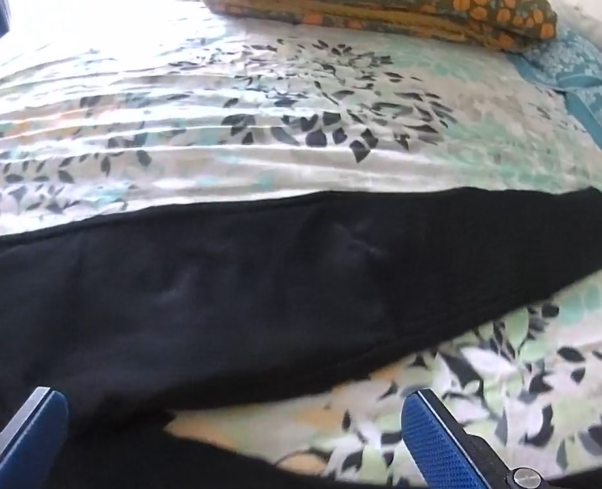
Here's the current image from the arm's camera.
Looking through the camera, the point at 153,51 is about 68.0 cm away.
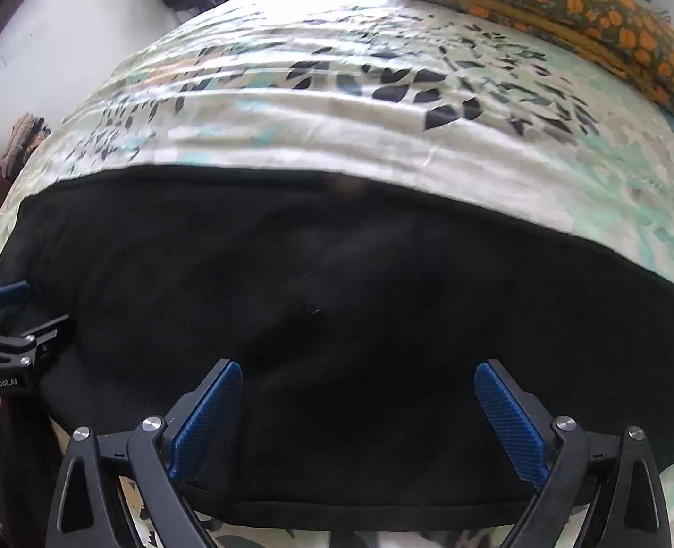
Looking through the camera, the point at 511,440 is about 6.9 cm away.
